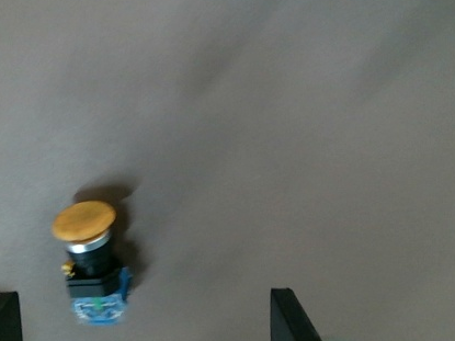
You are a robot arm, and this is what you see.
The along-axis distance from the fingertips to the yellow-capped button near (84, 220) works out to 9.3 centimetres.
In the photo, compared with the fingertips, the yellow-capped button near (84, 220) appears higher.
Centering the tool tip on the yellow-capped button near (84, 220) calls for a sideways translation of 4.2 centimetres left.
